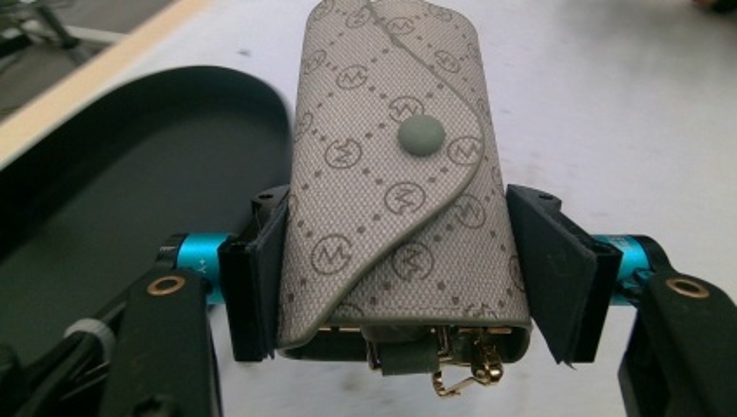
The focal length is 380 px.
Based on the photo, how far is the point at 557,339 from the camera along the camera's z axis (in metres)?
0.076

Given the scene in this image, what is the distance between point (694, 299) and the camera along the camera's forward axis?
0.064m

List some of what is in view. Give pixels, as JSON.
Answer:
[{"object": "beige monogram-patterned fabric key pouch", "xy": [395, 186]}]

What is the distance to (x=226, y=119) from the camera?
0.272m

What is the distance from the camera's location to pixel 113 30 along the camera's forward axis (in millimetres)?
1551

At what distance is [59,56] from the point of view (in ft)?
5.057

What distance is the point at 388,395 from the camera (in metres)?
0.168

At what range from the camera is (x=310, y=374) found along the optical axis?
174 millimetres

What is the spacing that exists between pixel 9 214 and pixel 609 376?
0.330m

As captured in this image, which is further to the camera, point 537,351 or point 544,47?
point 544,47

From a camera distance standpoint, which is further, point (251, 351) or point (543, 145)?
point (543, 145)

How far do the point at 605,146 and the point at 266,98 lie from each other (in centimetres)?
22.7

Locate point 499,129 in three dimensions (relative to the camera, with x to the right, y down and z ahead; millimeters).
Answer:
(90, -55, 260)

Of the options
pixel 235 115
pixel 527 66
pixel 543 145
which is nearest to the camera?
pixel 543 145

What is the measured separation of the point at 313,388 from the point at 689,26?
1.344 feet

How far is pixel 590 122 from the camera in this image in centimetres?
26.0

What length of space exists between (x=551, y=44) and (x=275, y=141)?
9.60 inches

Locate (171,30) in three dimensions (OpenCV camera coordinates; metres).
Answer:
(-0.195, -0.176, 0.370)
